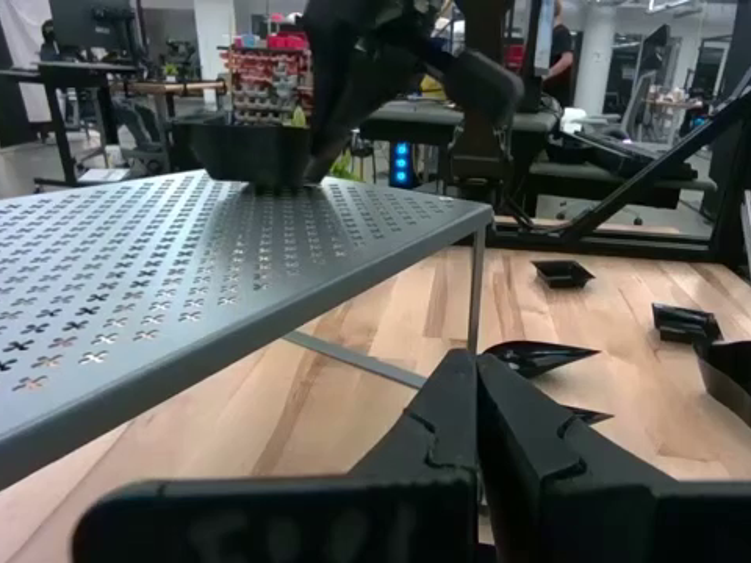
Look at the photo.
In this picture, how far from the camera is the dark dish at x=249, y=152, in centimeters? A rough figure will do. Its depth is about 33 cm.
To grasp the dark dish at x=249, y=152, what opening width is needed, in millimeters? I'd put it at 38 mm.
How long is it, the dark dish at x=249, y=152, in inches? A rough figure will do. I'd put the dark dish at x=249, y=152 at 3 in.
